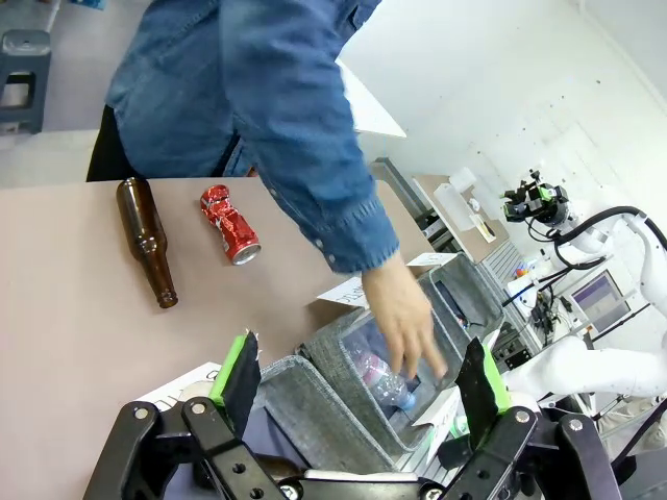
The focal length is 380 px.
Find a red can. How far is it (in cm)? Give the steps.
Pixel: (230, 222)
Edge pixels: (209, 187), (249, 260)
Size in the image = sqrt((249 - 209)^2 + (260 - 187)^2) = 83 px
Physical size: about 13.9 cm
Distance = focal length * physical size / size in the image = 380 * 13.9 / 83 = 63.6 cm
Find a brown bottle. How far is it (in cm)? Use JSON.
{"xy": [146, 245], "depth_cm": 45.5}
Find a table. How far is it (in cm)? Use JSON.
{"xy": [72, 313], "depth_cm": 37.3}
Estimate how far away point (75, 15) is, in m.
1.379
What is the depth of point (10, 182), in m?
1.169
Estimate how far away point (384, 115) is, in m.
1.835
